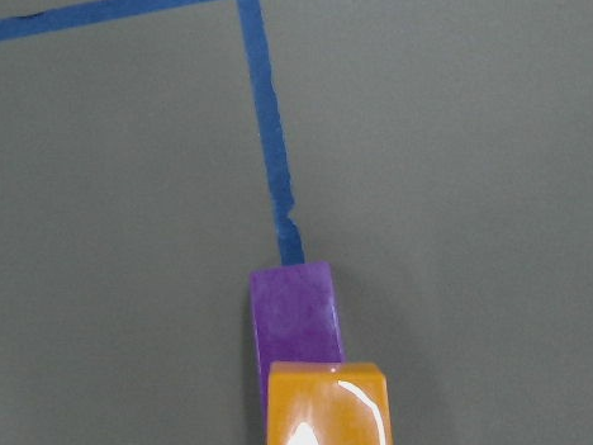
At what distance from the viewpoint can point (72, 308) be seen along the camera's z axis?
242mm

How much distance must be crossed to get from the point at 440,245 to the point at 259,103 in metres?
0.10

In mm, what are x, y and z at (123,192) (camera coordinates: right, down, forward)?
(-73, -13, 245)

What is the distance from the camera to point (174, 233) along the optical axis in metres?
0.24

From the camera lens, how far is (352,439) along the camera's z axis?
0.473 feet

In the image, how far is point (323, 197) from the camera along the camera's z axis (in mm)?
244

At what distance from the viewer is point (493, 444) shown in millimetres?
236

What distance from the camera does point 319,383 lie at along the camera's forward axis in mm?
148

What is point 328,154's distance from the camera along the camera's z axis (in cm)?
24.5

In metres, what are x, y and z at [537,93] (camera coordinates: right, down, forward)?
(0.101, -0.054, 0.245)

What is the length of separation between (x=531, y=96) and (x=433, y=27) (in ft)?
0.16

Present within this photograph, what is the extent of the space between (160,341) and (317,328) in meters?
0.07

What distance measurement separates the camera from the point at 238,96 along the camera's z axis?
0.25 m

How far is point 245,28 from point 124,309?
0.424 feet

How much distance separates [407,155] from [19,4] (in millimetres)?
181

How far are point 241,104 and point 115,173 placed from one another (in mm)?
61

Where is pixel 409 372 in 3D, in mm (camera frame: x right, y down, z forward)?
(45, 60, 238)

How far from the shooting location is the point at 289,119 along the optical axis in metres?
0.25
